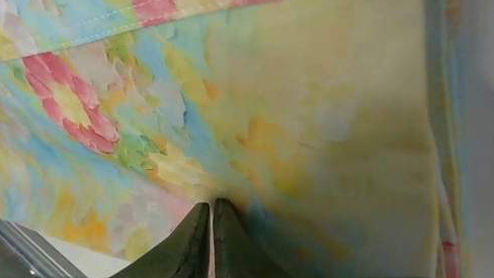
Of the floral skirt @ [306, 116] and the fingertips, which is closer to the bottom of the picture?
The fingertips

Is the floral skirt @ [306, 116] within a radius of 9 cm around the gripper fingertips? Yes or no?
Yes

